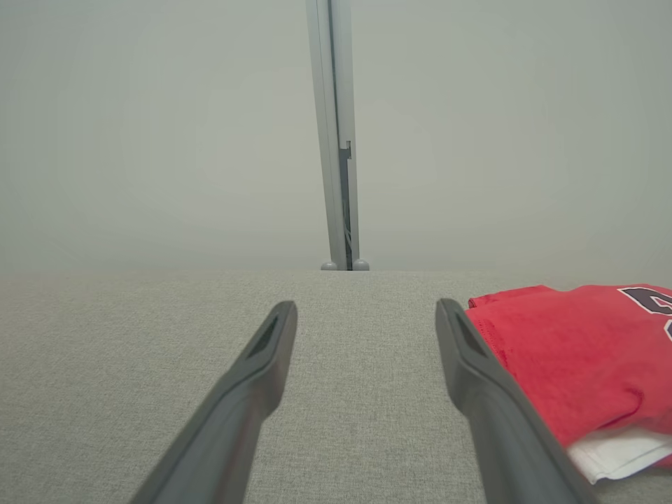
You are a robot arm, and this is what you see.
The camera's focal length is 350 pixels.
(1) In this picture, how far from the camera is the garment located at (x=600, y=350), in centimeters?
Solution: 23.6 centimeters.
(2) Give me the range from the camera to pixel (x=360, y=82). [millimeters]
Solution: 679 millimeters.
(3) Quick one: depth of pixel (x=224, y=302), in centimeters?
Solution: 44.6 centimeters.
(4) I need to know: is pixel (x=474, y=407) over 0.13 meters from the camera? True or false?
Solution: False.
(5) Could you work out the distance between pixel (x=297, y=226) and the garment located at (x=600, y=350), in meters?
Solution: 0.647 meters.
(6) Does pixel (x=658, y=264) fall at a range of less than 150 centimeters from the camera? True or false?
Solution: True.
